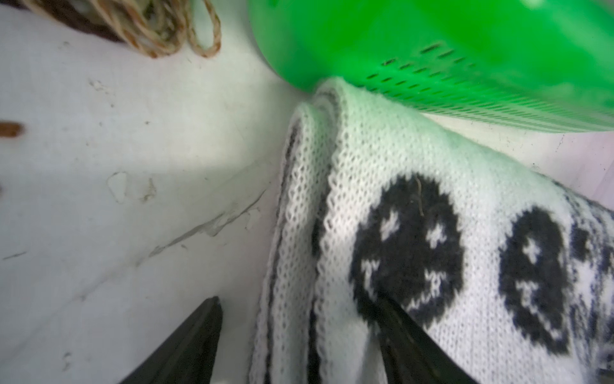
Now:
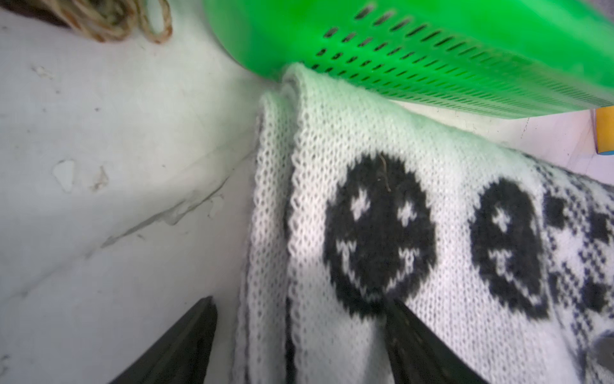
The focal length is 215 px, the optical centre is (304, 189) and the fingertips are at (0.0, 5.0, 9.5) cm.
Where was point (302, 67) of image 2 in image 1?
[342, 81]
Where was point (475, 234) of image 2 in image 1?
[505, 263]
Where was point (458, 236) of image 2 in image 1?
[487, 264]
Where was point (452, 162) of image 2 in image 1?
[487, 185]
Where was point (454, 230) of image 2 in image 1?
[483, 257]
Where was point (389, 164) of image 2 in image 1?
[423, 186]
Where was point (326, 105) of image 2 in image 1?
[365, 123]
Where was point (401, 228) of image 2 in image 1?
[428, 249]
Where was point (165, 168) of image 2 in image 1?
[207, 181]
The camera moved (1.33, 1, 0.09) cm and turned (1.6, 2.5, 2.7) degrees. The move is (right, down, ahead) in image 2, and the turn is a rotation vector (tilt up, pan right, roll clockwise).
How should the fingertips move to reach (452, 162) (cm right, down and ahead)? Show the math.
Match in image 1: (487, 185)
Lens distortion: small
With the camera's turn undone = (487, 185) rotated by (-1.6, -2.5, -2.7) degrees = (471, 183)
Disparity in y = 183 - 162 = 21 px
Pixels from centre = 183 - 189 = -6 px
Depth = (focal length * move down - pixels from centre * move ahead) / disparity = (215 * 1 - (-6) * 0.09) / 21 = (215 - (-0.54)) / 21 = 215.54 / 21 = 10.3 cm
Right of the camera = (x - centre x) * depth / focal length = (452 - 304) * 10.3 / 215 = 7.1 cm
Down from the camera = (y - centre y) * depth / focal length = (162 - 189) * 10.3 / 215 = -1.3 cm
From the fingertips = (right, down, depth) - fingertips = (7.1, -1.3, 10.3) - (0.0, 5.0, 9.5) = (7.1, -6.3, 0.8) cm
If I closed now, would that point be between the fingertips? no
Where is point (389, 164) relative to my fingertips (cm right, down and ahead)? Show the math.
Match in image 1: (423, 186)
Lens distortion: small
With the camera's turn undone = (423, 186) rotated by (-1.6, -2.5, -2.7) degrees = (411, 187)
Disparity in y = 187 - 164 = 23 px
Pixels from centre = 187 - 189 = -2 px
Depth = (focal length * move down - pixels from centre * move ahead) / disparity = (215 * 1 - (-2) * 0.09) / 23 = (215 - (-0.18)) / 23 = 215.18 / 23 = 9.4 cm
Right of the camera = (x - centre x) * depth / focal length = (389 - 304) * 9.4 / 215 = 3.7 cm
Down from the camera = (y - centre y) * depth / focal length = (164 - 189) * 9.4 / 215 = -1.1 cm
From the fingertips = (right, down, depth) - fingertips = (3.7, -1.1, 9.4) - (0.0, 5.0, 9.5) = (3.7, -6.1, -0.1) cm
If I closed now, would that point be between the fingertips? no
